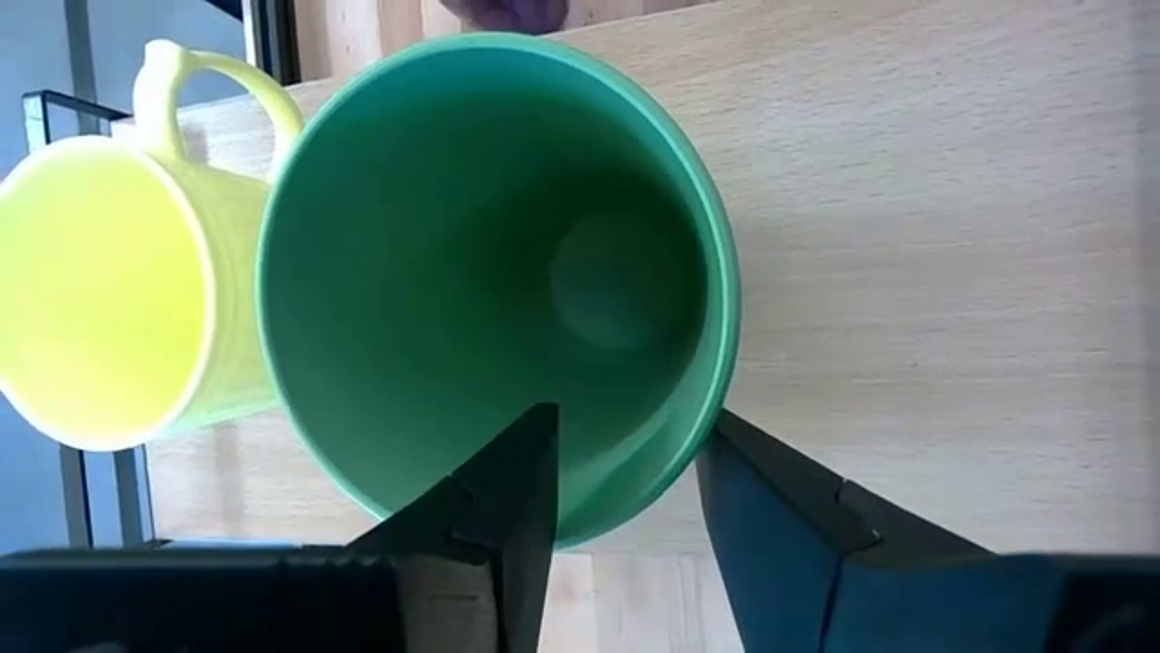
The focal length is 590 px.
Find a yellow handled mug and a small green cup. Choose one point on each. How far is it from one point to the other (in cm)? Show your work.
Yellow handled mug: pixel (131, 350), depth ≈ 19.9 cm
Small green cup: pixel (497, 265), depth ≈ 16.9 cm
Difference in the image plane ≈ 13.3 cm
Depth difference = 19.9 - 16.9 = 3.0 cm
Straight-line distance = √(difference in the image plane² + depth difference²) = √(13.3² + 3.0²) = 13.6 cm
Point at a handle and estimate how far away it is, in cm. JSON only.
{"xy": [174, 62], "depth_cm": 17.0}
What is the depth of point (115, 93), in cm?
155.8
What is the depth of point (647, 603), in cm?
37.4
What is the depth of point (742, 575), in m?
0.084
